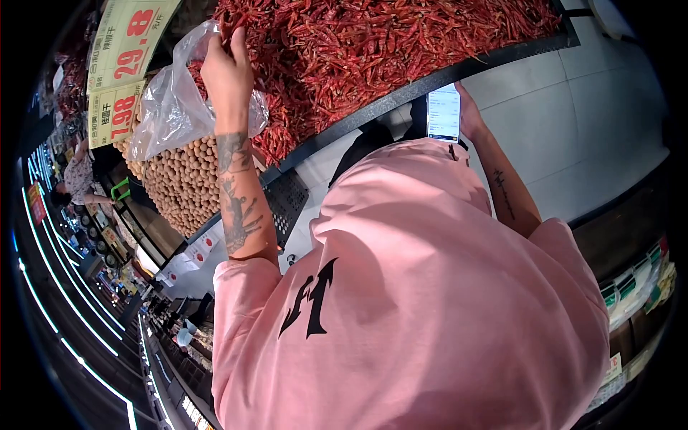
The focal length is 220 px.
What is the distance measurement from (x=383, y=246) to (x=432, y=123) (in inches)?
13.88

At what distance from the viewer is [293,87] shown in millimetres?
337

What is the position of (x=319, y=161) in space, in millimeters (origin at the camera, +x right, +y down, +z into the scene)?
(-217, -363, 1553)

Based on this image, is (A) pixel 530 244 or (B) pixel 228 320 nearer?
(A) pixel 530 244

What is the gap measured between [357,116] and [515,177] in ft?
1.053

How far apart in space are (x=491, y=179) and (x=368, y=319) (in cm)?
35.8

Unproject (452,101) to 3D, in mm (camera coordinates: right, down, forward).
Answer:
(225, -242, 399)

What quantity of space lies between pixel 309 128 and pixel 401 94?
20.0cm

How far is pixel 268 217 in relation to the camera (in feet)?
1.046

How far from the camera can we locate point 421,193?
0.263 m

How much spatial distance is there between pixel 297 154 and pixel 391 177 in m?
0.253

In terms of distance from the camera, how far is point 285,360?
14.8cm

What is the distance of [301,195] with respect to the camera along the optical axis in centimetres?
148.0

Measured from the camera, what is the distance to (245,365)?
159mm

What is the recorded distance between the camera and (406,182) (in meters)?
0.286

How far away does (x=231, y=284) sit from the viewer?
9.93 inches

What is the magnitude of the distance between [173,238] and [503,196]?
279.5cm

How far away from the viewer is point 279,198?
129.5 centimetres

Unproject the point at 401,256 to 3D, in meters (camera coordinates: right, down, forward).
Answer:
(0.049, 0.043, 0.204)
